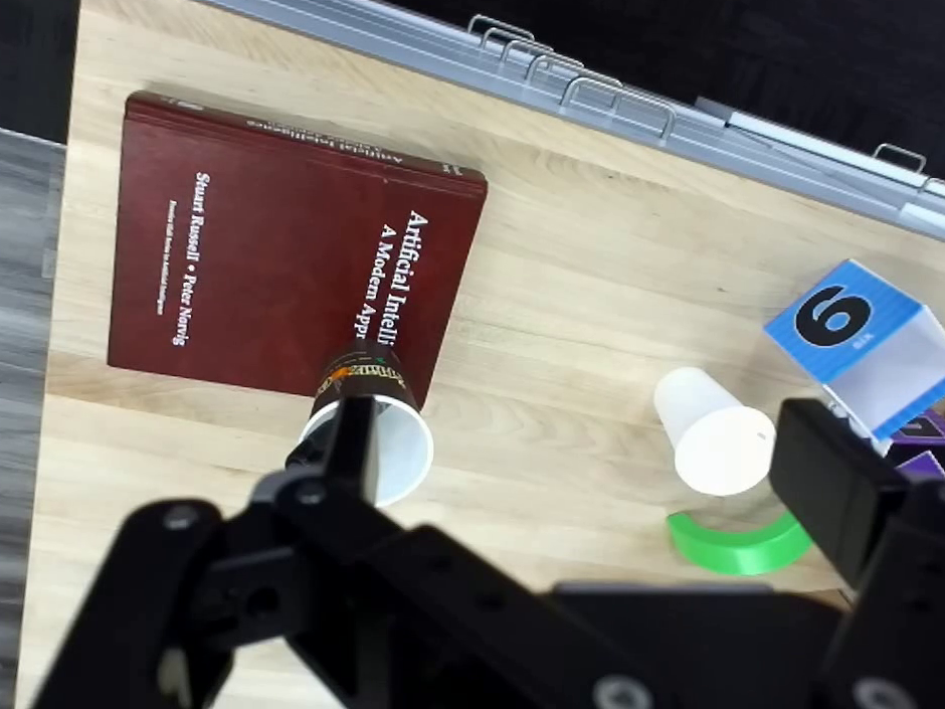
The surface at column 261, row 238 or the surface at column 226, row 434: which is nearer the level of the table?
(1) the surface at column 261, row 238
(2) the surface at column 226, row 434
(2)

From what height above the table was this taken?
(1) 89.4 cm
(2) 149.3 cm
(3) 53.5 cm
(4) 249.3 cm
(3)

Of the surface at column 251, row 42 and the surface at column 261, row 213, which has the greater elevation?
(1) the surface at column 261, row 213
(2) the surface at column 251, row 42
(1)

